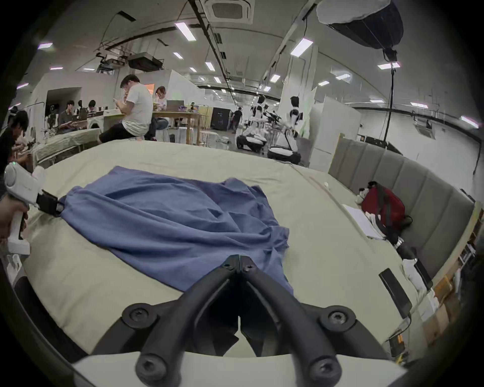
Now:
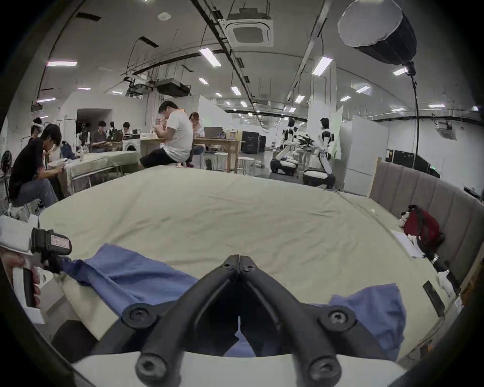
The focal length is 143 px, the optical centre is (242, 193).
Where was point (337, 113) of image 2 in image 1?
[310, 94]
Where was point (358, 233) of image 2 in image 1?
[297, 202]
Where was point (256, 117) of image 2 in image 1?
[230, 94]
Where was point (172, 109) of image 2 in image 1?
[133, 83]
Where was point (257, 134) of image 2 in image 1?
[228, 111]
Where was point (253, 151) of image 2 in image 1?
[223, 128]
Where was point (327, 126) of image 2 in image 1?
[296, 105]
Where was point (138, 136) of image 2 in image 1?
[102, 113]
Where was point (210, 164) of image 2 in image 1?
[173, 139]
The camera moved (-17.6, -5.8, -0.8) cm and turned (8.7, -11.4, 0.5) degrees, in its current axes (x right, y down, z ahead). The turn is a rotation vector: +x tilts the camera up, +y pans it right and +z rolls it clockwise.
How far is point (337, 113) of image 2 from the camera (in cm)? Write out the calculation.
Match in image 1: (310, 94)
Lens distortion: too large to triangulate
Depth ~ 280.4 cm
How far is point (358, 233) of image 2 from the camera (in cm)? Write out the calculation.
Match in image 1: (297, 202)
Lens distortion: too large to triangulate
Depth ~ 43.8 cm
